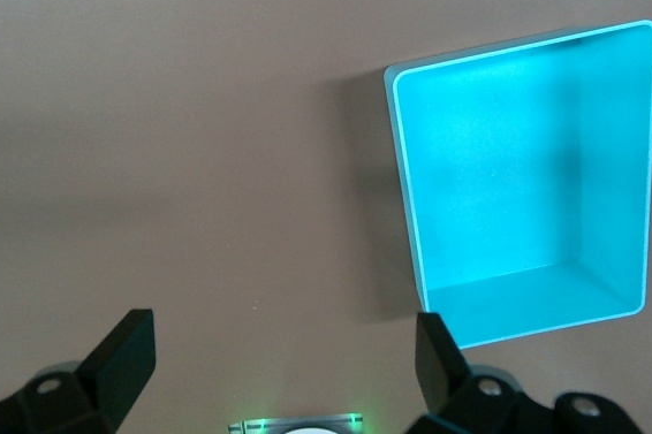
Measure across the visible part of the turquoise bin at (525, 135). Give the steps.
Actual span ≈ 25.9 cm
Opposite edges: (405, 205), (651, 168)
Apparent span = √((651 − 405)² + (205 − 168)²) = 249 px
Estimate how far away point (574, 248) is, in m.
0.582
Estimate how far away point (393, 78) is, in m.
0.410
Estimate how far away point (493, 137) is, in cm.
52.5
